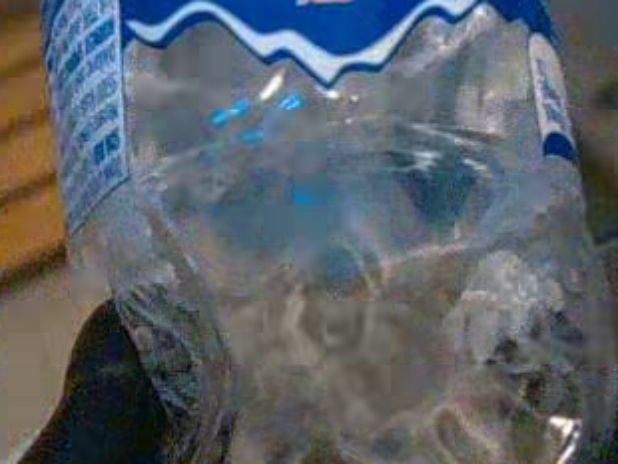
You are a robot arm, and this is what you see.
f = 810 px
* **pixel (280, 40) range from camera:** 0.07 m
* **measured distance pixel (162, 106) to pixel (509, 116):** 0.03 m
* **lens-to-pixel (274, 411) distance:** 0.06 m
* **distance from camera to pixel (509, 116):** 0.07 m
